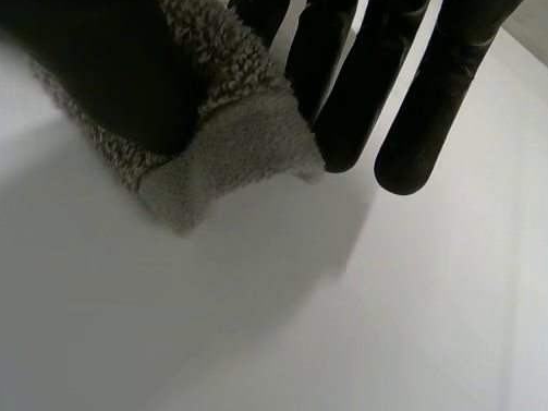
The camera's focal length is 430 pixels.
Pixel (324, 249) or pixel (50, 161), farther from camera?
A) pixel (50, 161)
B) pixel (324, 249)

B

Give me the range from the camera to pixel (324, 181).
A) 9 cm
B) 17 cm

B

Is the gap between the camera and pixel (107, 245) smaller than 9 cm?
A) Yes
B) No

B

